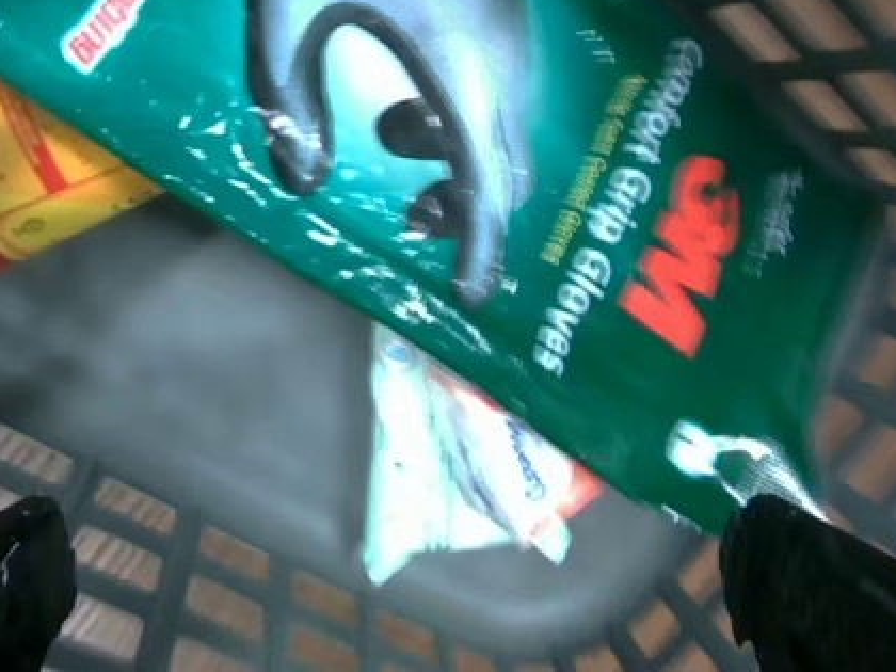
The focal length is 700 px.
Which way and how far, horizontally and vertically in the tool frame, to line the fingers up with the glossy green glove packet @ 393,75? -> Left: 2 millimeters; up: 46 millimeters.
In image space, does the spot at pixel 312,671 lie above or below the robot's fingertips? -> Below.
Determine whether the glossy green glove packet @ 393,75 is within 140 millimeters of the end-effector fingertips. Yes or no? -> Yes.
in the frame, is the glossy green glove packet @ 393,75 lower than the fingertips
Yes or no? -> No.
